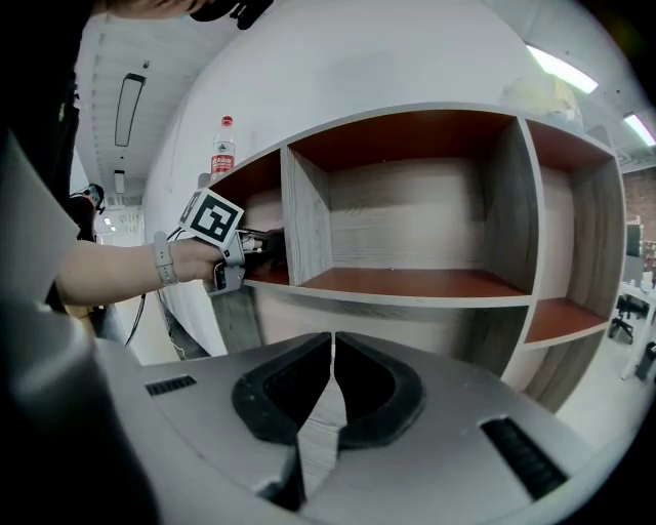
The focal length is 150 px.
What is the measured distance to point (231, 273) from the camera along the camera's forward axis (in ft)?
0.78

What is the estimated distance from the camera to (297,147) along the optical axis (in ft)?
0.65

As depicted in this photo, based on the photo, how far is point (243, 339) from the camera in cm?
44.0

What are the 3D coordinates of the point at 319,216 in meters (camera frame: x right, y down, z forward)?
(-0.020, -0.077, 0.277)

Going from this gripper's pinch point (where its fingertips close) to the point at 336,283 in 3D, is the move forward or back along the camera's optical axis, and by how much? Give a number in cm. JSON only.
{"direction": "forward", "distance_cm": 11.4}

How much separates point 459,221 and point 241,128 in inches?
26.28

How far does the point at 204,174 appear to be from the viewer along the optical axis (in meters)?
0.32

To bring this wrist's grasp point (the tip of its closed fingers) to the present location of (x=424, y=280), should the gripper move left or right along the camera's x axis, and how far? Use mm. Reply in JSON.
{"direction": "right", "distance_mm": 139}

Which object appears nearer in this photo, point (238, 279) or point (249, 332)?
point (238, 279)

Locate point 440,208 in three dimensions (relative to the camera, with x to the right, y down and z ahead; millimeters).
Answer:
(190, -87, 229)

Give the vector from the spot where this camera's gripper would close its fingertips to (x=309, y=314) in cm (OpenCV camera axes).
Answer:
(-4.8, 8.9, 27.4)

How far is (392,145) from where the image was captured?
19.4 centimetres

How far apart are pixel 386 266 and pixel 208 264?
12.29 inches

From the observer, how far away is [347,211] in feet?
0.99

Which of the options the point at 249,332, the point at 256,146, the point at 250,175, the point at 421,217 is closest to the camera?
the point at 421,217

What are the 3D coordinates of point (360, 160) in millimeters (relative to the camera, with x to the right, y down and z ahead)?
(54, -177, 250)

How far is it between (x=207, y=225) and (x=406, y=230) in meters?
0.32

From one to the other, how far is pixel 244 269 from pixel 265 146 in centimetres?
34.7

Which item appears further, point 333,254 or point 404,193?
point 333,254

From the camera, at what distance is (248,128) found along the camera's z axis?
376mm

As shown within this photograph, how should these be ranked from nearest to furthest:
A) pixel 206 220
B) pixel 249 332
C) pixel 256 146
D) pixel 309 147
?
pixel 206 220 < pixel 309 147 < pixel 256 146 < pixel 249 332

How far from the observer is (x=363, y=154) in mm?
228

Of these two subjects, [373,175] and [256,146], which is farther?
[256,146]

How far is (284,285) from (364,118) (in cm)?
24.2

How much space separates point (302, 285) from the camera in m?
0.22

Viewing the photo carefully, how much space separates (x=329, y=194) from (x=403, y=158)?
0.522 feet

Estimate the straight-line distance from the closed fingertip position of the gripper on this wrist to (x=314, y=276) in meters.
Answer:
0.16
